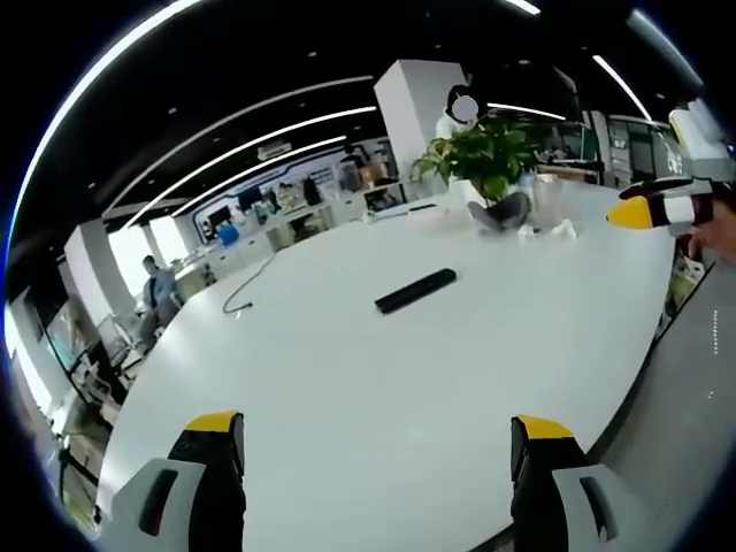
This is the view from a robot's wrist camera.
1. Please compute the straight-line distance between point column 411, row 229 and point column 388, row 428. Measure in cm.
63.9
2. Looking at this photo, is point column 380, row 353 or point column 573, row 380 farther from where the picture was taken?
point column 380, row 353
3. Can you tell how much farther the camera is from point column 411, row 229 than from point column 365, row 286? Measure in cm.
26.3
